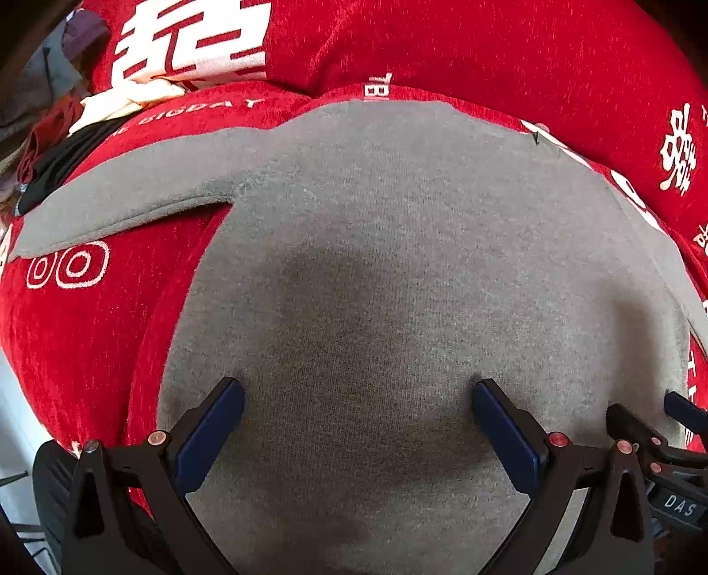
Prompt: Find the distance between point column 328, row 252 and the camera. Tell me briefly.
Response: Point column 328, row 252 lies at roughly 0.135 m from the camera.

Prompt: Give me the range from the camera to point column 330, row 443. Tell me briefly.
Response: Point column 330, row 443 sits 0.100 m from the camera.

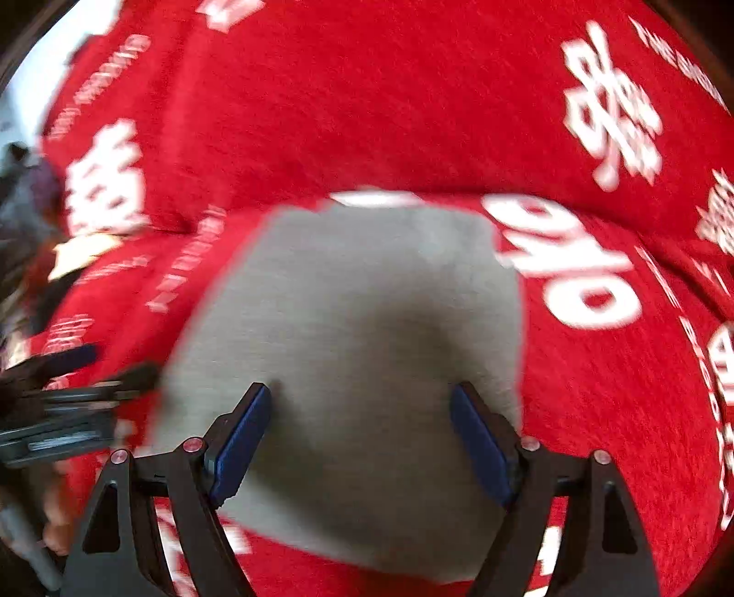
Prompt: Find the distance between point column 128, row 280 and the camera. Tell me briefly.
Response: Point column 128, row 280 lies at roughly 0.366 m from the camera.

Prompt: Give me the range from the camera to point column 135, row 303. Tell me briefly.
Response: Point column 135, row 303 sits 0.311 m from the camera.

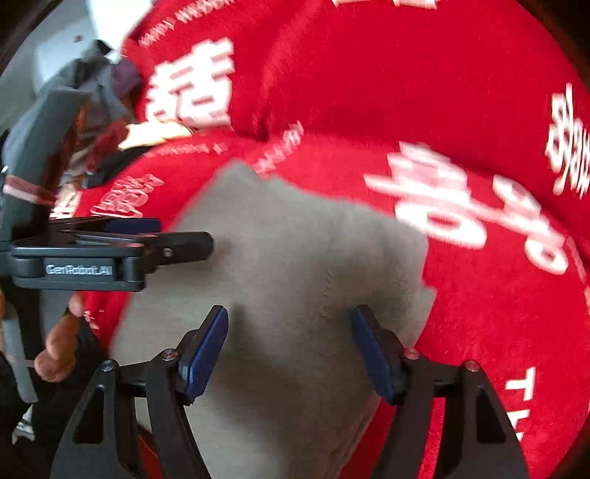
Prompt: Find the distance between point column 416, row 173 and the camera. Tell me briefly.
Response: Point column 416, row 173 lies at roughly 0.287 m from the camera.

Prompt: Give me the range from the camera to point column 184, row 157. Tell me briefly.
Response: Point column 184, row 157 sits 0.441 m from the camera.

